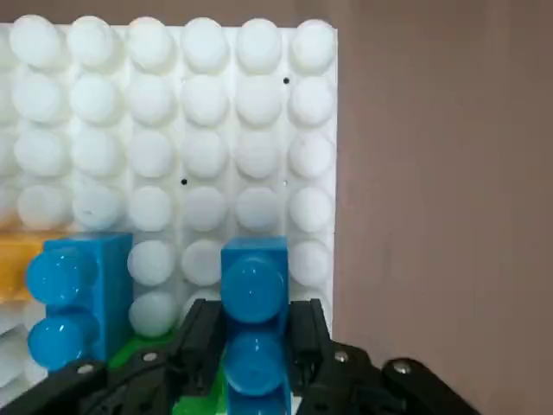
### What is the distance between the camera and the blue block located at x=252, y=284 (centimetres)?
13.1

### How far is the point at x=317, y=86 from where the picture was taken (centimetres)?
18.9

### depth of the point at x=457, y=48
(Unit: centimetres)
22.7

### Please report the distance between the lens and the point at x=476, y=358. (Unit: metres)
0.241

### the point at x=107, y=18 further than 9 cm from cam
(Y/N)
Y.

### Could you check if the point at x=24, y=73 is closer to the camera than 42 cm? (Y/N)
Y.

